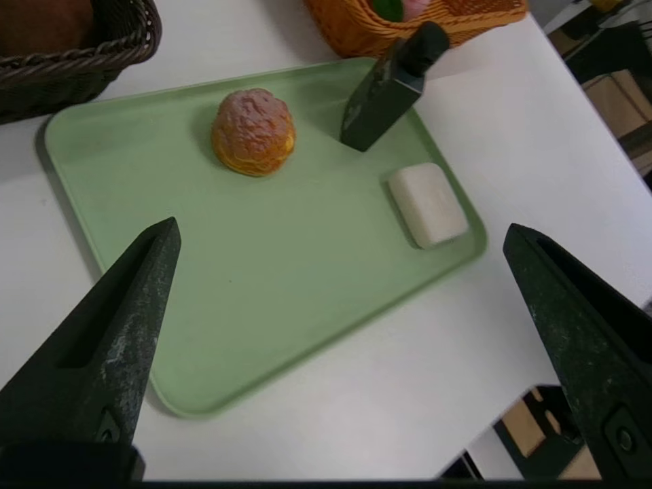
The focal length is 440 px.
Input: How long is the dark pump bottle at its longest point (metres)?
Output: 0.137
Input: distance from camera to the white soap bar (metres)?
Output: 0.440
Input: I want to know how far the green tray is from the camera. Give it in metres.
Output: 0.391
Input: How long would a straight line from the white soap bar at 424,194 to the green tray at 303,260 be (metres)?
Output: 0.145
